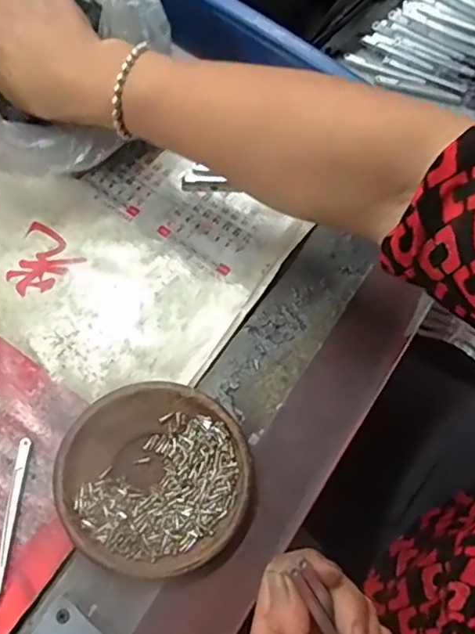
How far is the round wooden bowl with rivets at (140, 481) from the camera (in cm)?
35.8
